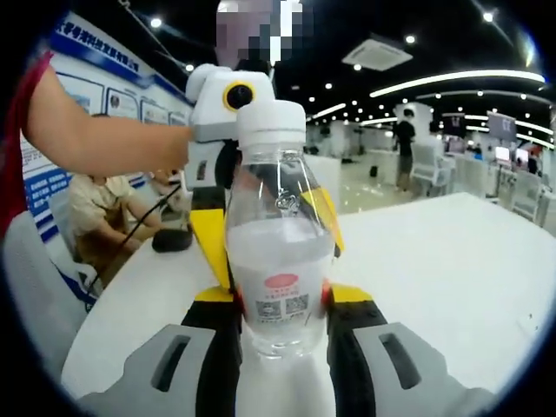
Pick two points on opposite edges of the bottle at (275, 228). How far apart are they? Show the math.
Real span ≈ 4.7 cm
Edge pixels: (226, 228), (333, 228)
Apparent span = 333 − 226 = 107 px
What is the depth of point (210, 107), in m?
0.13
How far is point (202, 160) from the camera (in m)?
0.14
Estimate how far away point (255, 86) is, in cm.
12.8
